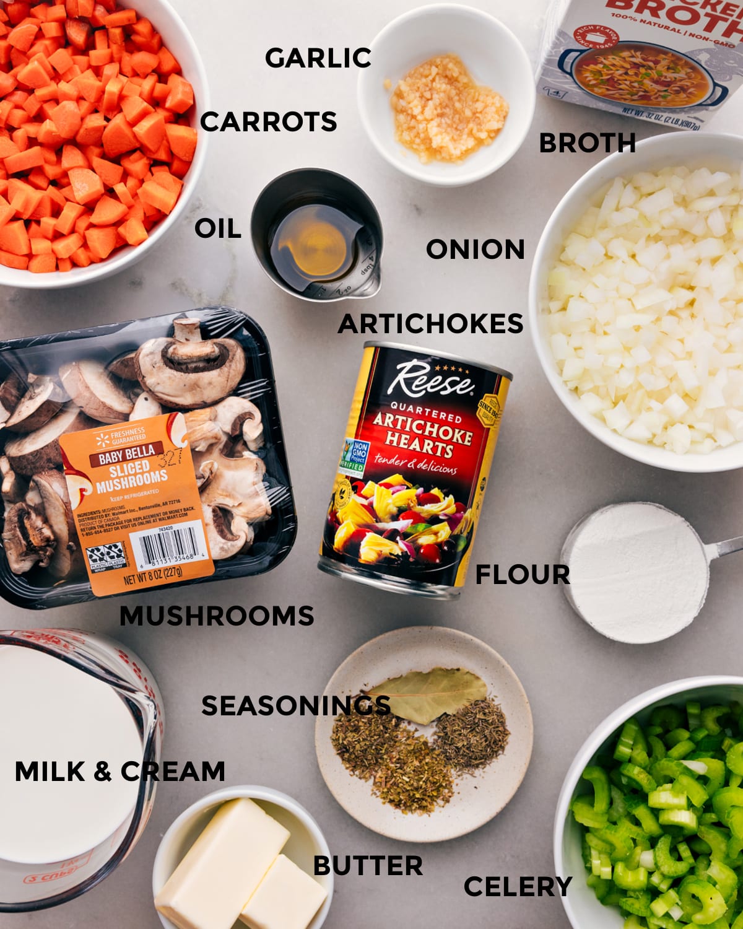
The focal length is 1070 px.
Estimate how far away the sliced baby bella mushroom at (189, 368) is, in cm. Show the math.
Edges: (134, 367), (245, 367)
Actual size ≈ 5.2 cm
Apparent size = 245 − 134 = 111 px
Distance from the camera = focal length × actual size ÷ apparent size = 1070 × 5.2 ÷ 111 = 50.1 cm
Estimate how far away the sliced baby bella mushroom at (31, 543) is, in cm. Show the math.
Edges: (21, 502), (21, 574)
Actual size ≈ 3.4 cm
Apparent size = 574 − 502 = 72 px
Distance from the camera = focal length × actual size ÷ apparent size = 1070 × 3.4 ÷ 72 = 50.5 cm
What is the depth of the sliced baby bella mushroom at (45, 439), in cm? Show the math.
Edges: (13, 468), (92, 419)
Actual size ≈ 4.4 cm
Apparent size = √((92 − 13)² + (468 − 419)²) = 93 px
Distance from the camera = focal length × actual size ÷ apparent size = 1070 × 4.4 ÷ 93 = 50.6 cm
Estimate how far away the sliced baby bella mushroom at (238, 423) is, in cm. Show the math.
Edges: (248, 399), (248, 448)
Actual size ≈ 2.3 cm
Apparent size = 448 − 399 = 49 px
Distance from the camera = focal length × actual size ÷ apparent size = 1070 × 2.3 ÷ 49 = 50.2 cm
